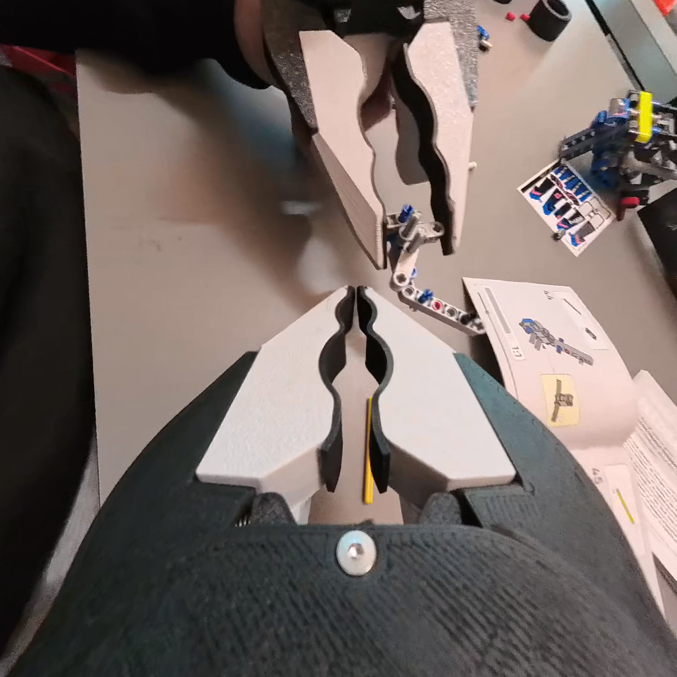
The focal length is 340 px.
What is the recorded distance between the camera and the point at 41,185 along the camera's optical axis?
189 millimetres

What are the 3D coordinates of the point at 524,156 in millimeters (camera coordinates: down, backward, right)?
(-173, -297, 176)

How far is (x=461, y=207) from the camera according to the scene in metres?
0.15

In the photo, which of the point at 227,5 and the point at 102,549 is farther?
the point at 227,5

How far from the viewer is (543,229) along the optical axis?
278 mm

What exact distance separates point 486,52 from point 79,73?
36.3 cm

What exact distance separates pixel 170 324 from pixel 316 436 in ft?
0.48

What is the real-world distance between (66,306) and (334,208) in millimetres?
165

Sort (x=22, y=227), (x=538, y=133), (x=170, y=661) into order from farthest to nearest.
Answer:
(x=538, y=133) → (x=22, y=227) → (x=170, y=661)

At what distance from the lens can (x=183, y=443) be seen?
0.07 meters

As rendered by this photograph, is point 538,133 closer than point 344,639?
No

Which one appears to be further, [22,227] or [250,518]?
[22,227]

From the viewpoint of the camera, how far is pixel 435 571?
0.161ft

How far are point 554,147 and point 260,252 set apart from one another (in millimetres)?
315

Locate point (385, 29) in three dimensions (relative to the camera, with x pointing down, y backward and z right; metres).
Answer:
(-0.147, -0.149, 0.023)

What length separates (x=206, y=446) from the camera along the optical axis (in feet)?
0.24

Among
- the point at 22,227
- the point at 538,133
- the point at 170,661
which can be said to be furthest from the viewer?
the point at 538,133

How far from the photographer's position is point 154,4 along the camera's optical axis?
0.630 feet

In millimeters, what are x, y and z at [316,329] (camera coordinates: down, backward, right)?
(-3, -104, -6)

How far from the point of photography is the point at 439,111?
0.476 ft

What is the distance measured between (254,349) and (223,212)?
9.1cm

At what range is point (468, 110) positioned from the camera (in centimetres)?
14.7

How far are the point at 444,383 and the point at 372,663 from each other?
0.06m
